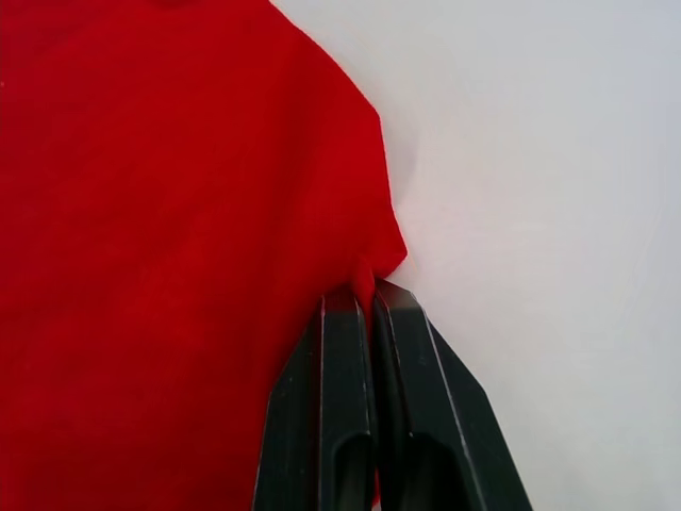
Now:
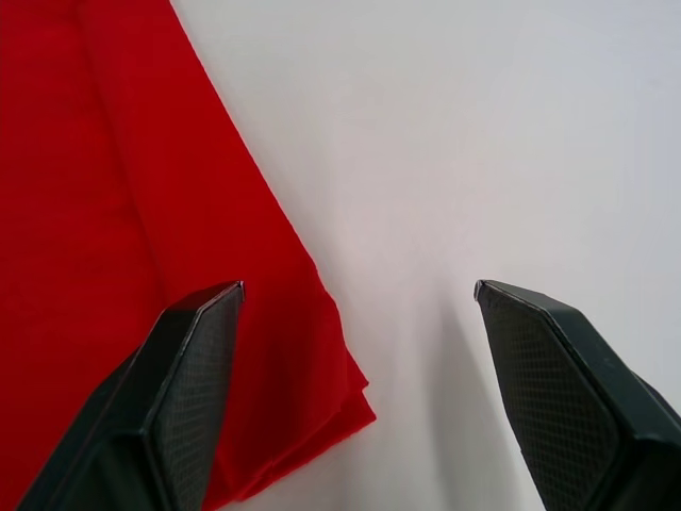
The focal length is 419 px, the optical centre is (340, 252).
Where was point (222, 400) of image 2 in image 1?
on the gripper
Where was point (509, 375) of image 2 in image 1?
on the gripper
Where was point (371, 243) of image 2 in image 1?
hidden
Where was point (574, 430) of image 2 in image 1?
on the gripper
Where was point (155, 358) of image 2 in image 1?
on the gripper
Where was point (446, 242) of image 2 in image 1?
hidden
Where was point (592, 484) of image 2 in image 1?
on the gripper
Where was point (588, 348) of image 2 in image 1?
on the gripper
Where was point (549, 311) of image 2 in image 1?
on the gripper
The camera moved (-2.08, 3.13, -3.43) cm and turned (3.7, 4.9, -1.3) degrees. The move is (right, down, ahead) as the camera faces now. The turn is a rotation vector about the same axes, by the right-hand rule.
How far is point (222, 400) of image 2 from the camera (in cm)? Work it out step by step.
In image 1: it moves with the camera, so can't triangulate
Depth by eye ≈ 8.2 cm
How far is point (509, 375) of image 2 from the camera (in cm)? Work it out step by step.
In image 1: it moves with the camera, so can't triangulate
Depth by eye ≈ 8.6 cm
